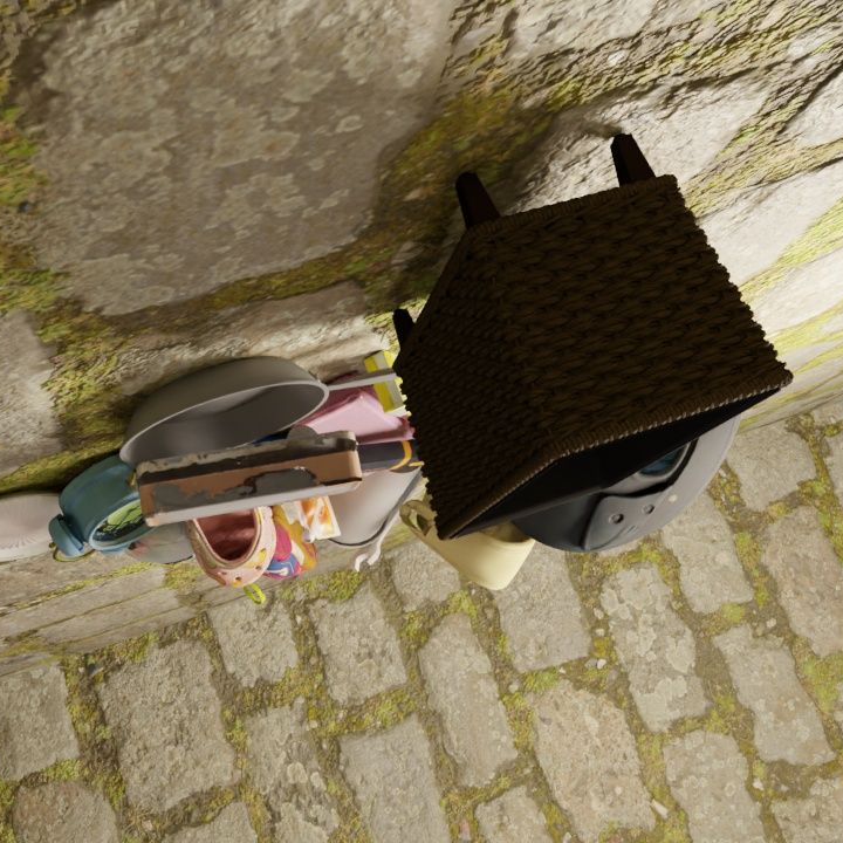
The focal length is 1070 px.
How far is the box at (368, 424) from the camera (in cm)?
120.9
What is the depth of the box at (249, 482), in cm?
104.9
